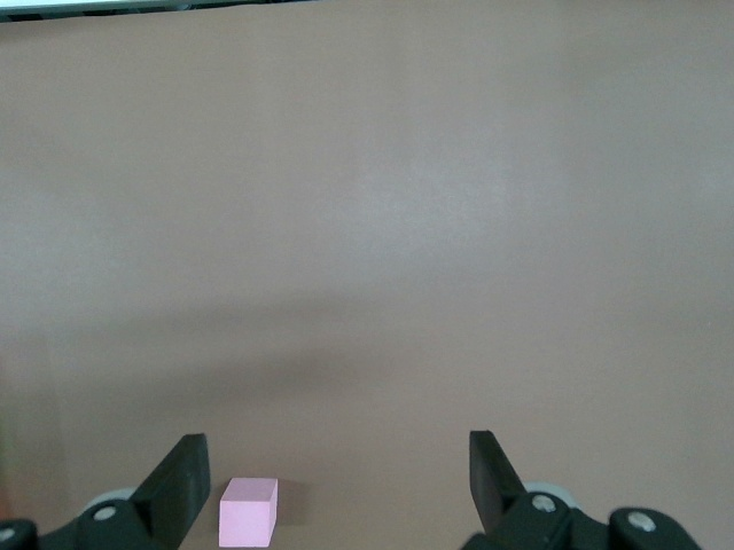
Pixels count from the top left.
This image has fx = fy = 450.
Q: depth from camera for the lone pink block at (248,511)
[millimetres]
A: Roughly 550 millimetres from the viewpoint.
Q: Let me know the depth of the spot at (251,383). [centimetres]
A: Close to 60.0 centimetres.
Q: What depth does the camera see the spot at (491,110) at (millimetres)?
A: About 588 millimetres.
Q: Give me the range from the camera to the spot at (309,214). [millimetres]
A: It's roughly 589 millimetres from the lens.
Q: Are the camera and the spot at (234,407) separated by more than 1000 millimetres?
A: nope
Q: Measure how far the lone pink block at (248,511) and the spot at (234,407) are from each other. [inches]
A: About 5.1 inches.
